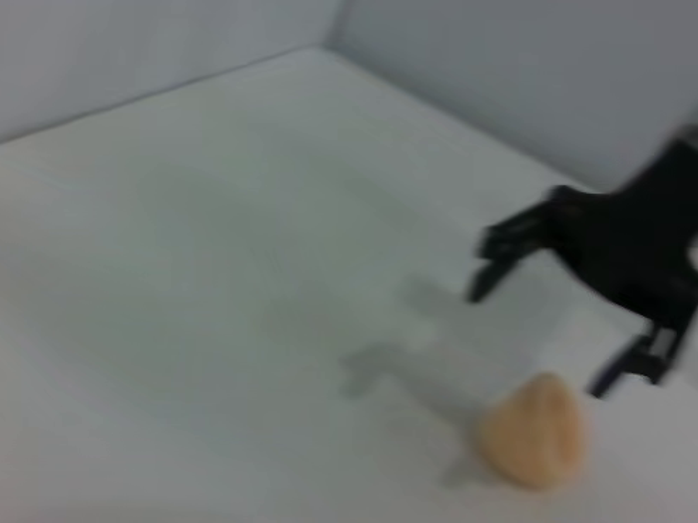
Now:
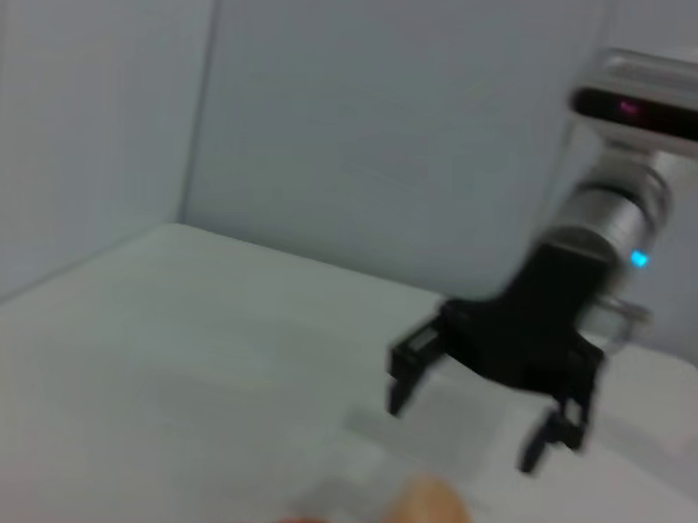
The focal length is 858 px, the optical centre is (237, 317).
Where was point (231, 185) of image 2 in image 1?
[398, 19]
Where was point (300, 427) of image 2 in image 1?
[418, 290]
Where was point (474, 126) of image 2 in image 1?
[680, 14]
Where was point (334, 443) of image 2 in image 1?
[448, 314]
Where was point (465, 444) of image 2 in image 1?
[576, 346]
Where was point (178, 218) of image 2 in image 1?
[329, 41]
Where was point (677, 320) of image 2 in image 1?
out of view
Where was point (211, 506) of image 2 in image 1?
[321, 346]
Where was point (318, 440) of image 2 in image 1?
[433, 307]
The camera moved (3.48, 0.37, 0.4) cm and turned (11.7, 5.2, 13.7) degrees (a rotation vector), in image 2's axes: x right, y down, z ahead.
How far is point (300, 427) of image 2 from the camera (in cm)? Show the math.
In image 1: (418, 290)
Lens distortion: small
With the camera's turn undone = (418, 290) rotated by (-11.7, -5.2, -13.7) degrees = (349, 431)
Disparity in x = 349 - 300 = 49 px
Pixels from centre = 349 - 237 = 112 px
Depth = (focal length · move right - pixels from centre · move ahead) / disparity = (858 · 3.48 - 112 · 0.4) / 49 = (2985.84 - 44.8) / 49 = 2941.04 / 49 = 60.0 cm
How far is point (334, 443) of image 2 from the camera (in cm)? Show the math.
In image 1: (448, 314)
Lens distortion: small
With the camera's turn undone = (448, 314) rotated by (-11.7, -5.2, -13.7) degrees = (384, 447)
Disparity in x = 384 - 334 = 50 px
Pixels from centre = 384 - 237 = 147 px
Depth = (focal length · move right - pixels from centre · move ahead) / disparity = (858 · 3.48 - 147 · 0.4) / 50 = (2985.84 - 58.8) / 50 = 2927.04 / 50 = 58.5 cm
